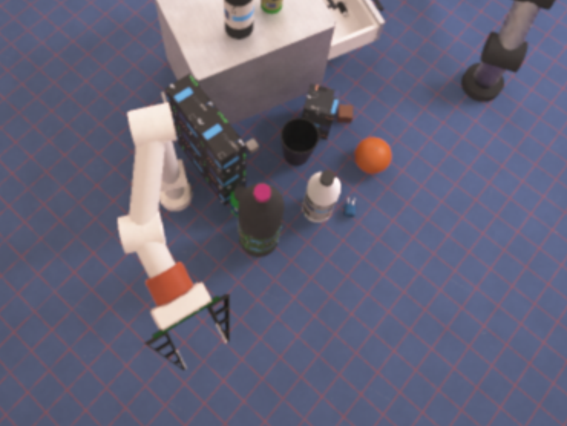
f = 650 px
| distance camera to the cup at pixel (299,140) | 5ft |
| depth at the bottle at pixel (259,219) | 4ft |
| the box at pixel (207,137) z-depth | 4ft |
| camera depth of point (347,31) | 5ft |
